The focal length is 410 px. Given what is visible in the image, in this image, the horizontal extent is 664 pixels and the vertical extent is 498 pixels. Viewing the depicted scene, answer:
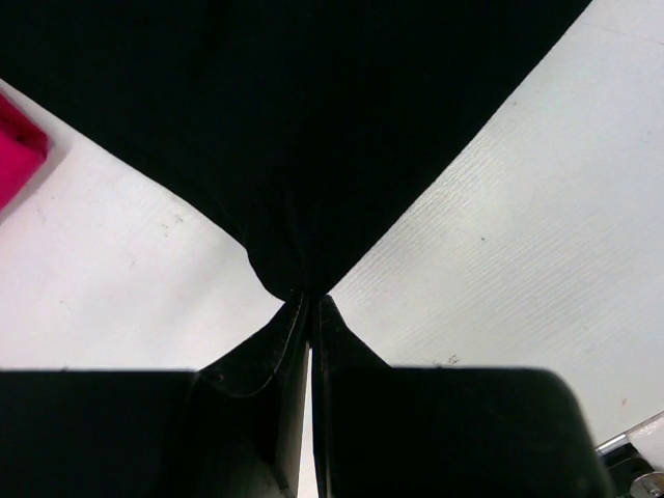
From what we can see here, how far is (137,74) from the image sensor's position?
0.192 m

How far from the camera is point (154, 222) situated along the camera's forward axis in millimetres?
223

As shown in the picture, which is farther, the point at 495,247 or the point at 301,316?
the point at 495,247

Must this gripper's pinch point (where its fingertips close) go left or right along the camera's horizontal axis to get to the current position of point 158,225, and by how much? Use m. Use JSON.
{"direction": "left", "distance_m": 0.088}

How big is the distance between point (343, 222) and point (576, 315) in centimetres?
15.5

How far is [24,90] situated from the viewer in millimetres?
195

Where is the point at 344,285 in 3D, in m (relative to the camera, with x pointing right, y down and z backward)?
(0.010, 0.018, -0.237)

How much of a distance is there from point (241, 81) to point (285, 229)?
76mm

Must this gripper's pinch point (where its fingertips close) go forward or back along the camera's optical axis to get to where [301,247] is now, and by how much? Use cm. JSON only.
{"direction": "forward", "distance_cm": 7.1}

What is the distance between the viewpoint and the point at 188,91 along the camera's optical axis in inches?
7.70

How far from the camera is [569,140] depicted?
20.2 centimetres

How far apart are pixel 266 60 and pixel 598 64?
15.5cm

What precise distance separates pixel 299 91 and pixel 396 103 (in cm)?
4.7

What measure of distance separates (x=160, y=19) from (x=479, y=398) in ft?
0.685

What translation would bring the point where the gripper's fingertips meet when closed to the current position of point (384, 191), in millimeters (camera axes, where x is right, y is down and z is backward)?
(35, -51, -63)

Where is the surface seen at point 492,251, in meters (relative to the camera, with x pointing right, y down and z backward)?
(0.092, -0.002, -0.227)

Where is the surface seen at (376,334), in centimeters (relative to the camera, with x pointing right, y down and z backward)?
(3.0, 4.9, -25.1)

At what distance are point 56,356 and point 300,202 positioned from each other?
194 mm

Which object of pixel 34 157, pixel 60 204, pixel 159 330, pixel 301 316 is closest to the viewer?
pixel 301 316

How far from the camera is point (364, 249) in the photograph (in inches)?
8.89

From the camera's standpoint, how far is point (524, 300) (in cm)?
24.0

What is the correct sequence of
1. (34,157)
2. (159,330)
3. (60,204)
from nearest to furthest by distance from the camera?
(34,157), (60,204), (159,330)

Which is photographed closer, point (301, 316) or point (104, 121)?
point (301, 316)

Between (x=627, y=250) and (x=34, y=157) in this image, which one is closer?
(x=34, y=157)

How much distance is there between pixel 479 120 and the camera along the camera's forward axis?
0.198m

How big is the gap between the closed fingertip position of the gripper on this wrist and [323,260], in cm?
7.6

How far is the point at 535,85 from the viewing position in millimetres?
191
